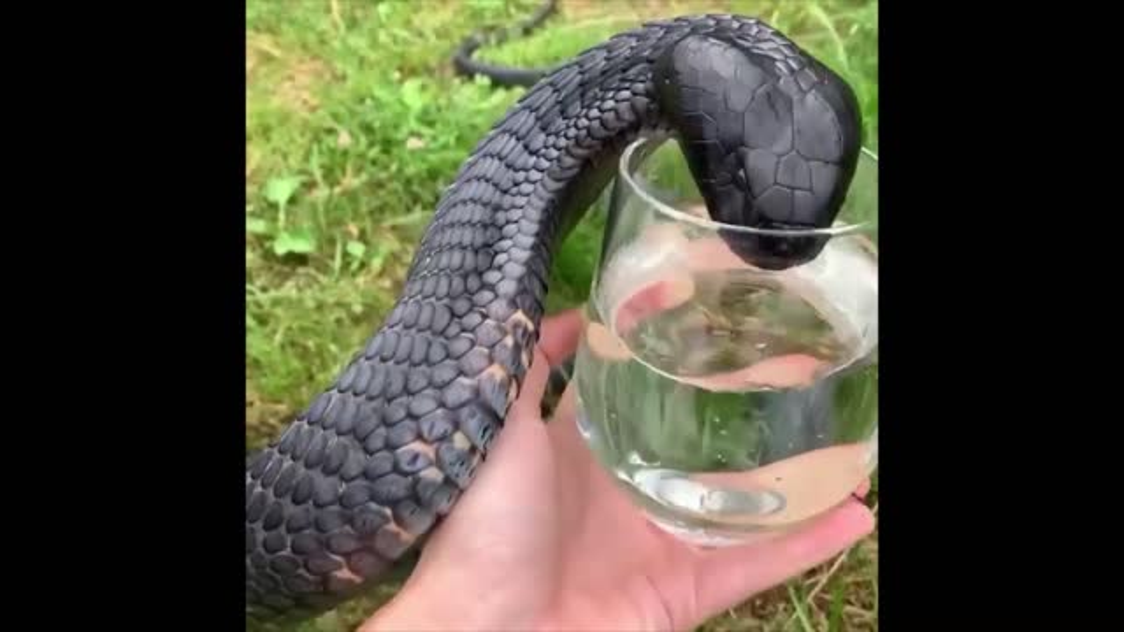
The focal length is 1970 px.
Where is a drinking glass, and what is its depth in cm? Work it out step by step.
Location: (729, 357)
Endpoints: (677, 143), (761, 536)
Apparent span = √((761 - 677)² + (536 - 143)²) = 402 px
True span ≈ 11.3 cm
Depth = focal length · true span / apparent span = 1970 · 11.3 / 402 = 55.4 cm
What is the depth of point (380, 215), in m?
0.81
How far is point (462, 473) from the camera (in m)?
0.55
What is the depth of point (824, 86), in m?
0.55
